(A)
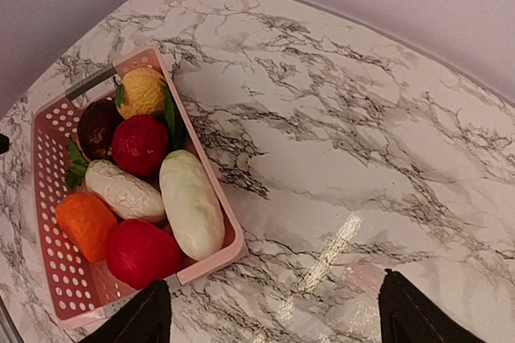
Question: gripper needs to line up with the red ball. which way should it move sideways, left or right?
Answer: left

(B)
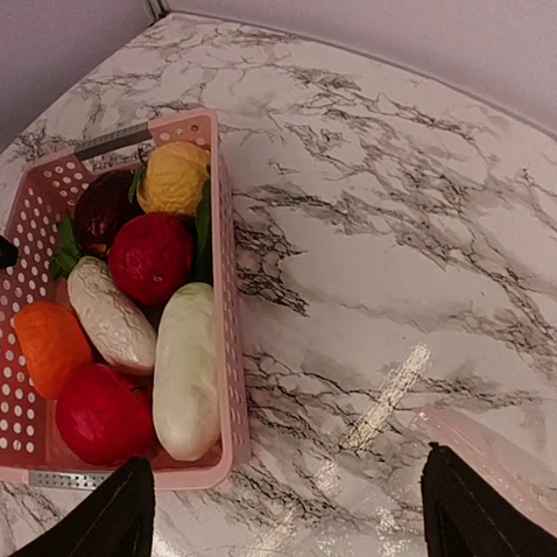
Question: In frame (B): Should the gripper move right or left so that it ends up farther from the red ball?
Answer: right

